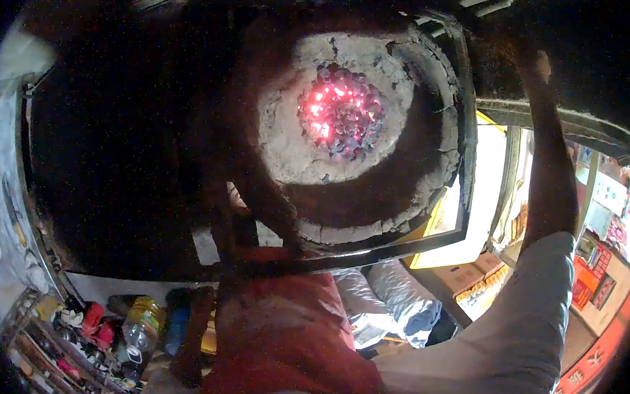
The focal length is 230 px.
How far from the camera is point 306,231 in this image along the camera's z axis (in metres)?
0.466

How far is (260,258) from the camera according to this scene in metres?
0.610

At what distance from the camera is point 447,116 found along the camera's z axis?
18.30 inches

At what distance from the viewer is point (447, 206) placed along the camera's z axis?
97.0cm

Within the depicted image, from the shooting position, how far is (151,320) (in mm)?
1073

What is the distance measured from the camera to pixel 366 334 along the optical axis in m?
1.062

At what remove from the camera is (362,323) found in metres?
0.969

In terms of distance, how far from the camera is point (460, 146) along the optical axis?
1.522ft

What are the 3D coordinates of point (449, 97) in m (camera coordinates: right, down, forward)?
(0.328, -0.240, 0.434)

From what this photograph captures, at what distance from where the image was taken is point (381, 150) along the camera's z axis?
589mm

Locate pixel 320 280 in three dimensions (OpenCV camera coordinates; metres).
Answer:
(0.017, 0.244, 0.627)

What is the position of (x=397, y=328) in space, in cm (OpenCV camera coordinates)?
(45.1, 71.0, 101.2)

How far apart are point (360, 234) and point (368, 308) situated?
77.5cm
